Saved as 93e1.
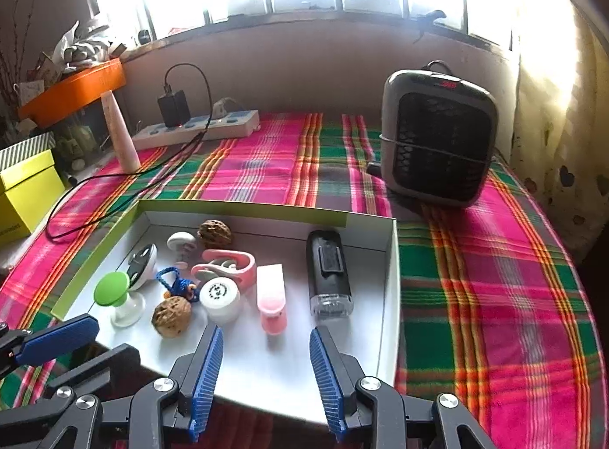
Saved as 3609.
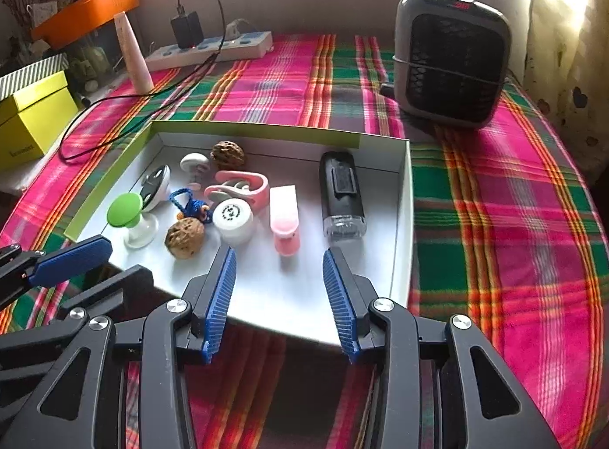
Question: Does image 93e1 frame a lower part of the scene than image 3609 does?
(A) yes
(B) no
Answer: B

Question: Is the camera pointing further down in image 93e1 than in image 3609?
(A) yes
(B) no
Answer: B

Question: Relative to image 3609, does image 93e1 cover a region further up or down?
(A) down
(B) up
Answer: B

